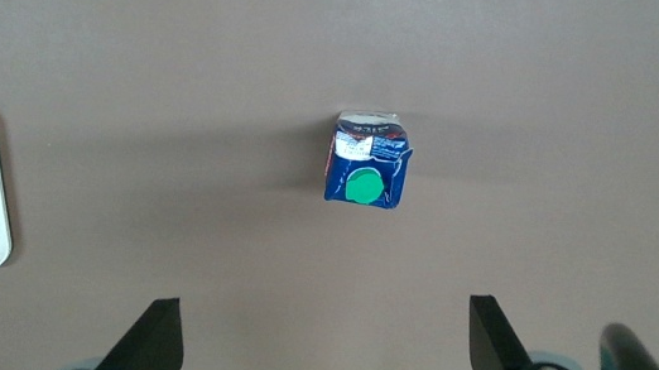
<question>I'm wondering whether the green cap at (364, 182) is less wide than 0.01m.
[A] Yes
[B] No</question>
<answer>[B]</answer>
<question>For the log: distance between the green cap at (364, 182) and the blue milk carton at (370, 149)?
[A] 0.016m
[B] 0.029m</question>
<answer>[B]</answer>
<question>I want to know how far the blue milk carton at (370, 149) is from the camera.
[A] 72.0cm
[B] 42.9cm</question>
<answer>[B]</answer>
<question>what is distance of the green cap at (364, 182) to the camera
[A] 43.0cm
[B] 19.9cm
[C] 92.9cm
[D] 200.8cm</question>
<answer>[A]</answer>
